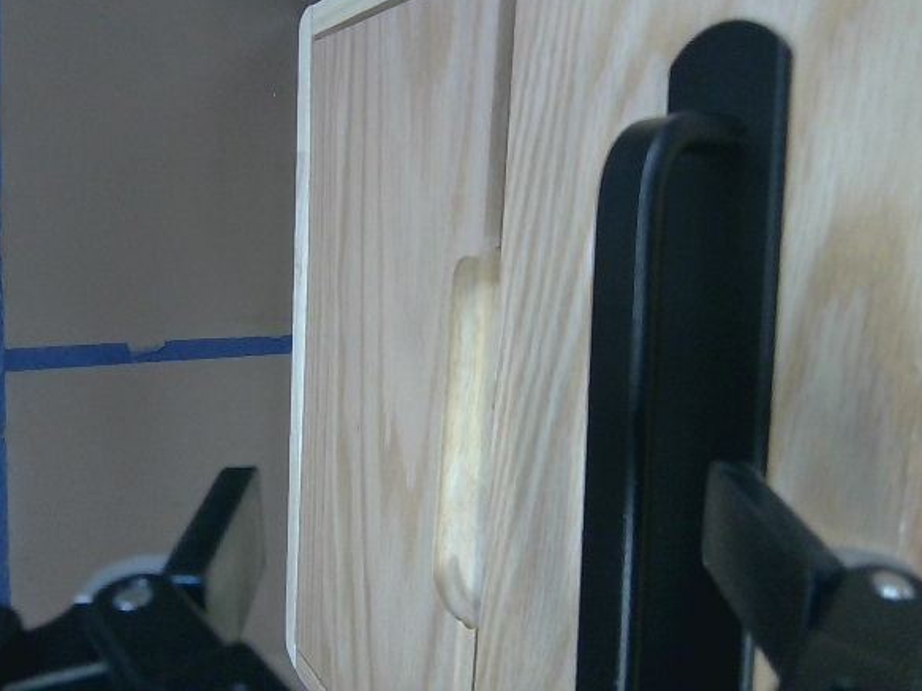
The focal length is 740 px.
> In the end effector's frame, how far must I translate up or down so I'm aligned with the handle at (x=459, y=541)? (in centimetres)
6.2 down
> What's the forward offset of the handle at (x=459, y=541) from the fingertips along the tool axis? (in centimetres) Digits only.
8.8
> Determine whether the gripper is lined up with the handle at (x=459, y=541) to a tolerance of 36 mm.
Nope.
